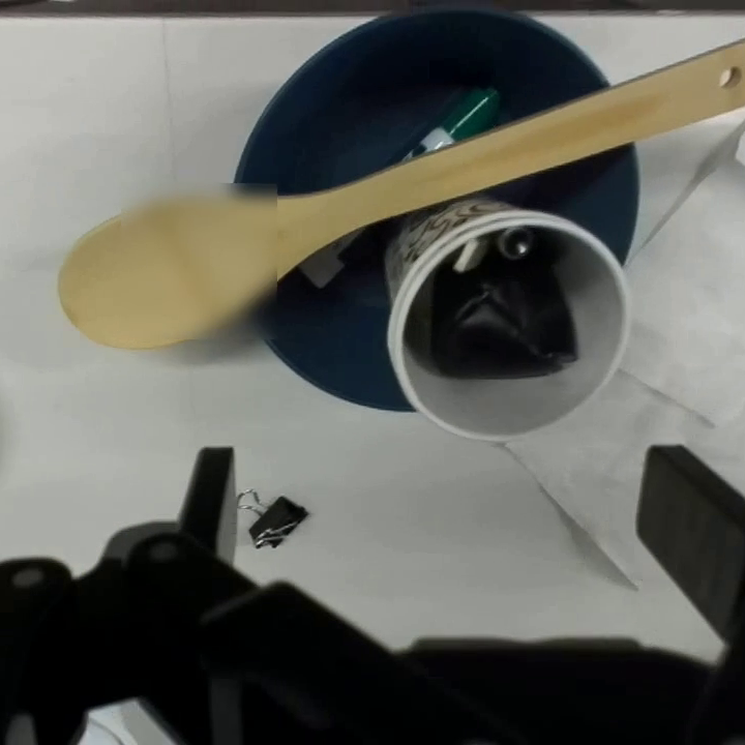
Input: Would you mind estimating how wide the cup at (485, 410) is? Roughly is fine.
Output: It measures about 9 cm.
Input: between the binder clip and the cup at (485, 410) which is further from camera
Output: The binder clip is more distant.
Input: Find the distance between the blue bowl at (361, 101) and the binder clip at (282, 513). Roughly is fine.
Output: They're about 24 cm apart.
